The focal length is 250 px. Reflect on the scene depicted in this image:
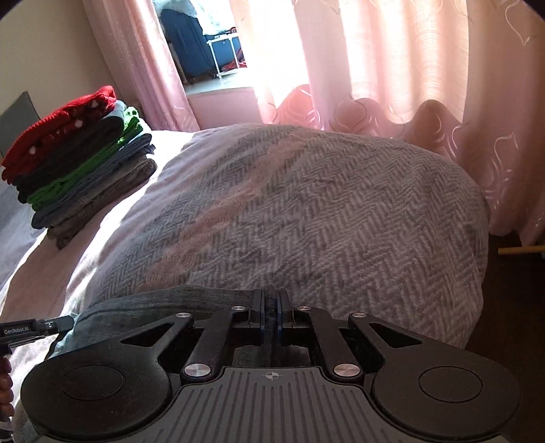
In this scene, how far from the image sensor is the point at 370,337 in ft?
0.237

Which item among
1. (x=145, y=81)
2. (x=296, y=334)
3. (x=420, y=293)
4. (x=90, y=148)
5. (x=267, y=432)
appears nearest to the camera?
(x=267, y=432)

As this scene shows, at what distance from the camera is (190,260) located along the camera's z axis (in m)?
0.237

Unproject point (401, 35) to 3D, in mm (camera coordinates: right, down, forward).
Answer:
(379, -588, 497)

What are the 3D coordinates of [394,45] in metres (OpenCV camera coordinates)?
(0.367, -0.569, 0.536)

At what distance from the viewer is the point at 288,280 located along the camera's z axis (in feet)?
0.571

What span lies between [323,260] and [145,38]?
1.529 m

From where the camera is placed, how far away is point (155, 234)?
0.265 m

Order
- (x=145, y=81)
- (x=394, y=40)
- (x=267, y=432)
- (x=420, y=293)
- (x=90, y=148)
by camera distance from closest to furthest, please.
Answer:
1. (x=267, y=432)
2. (x=420, y=293)
3. (x=90, y=148)
4. (x=394, y=40)
5. (x=145, y=81)

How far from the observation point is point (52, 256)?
1.292 feet

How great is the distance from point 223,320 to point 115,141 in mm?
458

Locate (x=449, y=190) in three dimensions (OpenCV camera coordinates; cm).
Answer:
(17.4, -4.5, 20.3)

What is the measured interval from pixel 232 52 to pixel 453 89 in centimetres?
142.2

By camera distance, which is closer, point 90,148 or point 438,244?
point 438,244

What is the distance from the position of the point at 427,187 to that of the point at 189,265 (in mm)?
240

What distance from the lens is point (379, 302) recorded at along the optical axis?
0.134m

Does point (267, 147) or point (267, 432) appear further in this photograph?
point (267, 147)

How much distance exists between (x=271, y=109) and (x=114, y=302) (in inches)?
38.12

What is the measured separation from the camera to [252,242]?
0.744 feet

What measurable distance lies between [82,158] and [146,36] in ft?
3.780

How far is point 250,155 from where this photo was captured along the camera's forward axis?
0.329m

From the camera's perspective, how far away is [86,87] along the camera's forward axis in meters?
1.330

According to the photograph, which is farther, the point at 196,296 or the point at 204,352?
the point at 196,296
